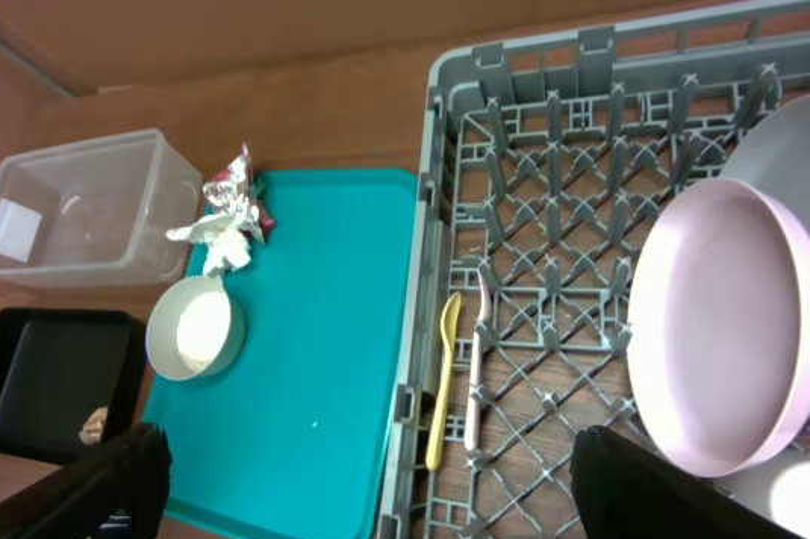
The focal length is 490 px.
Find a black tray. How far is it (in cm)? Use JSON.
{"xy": [59, 370], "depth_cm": 66.8}
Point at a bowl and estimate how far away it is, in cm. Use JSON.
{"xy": [729, 294], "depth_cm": 31.5}
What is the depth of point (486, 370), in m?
0.457
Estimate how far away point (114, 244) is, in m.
0.715
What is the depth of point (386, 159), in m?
0.591
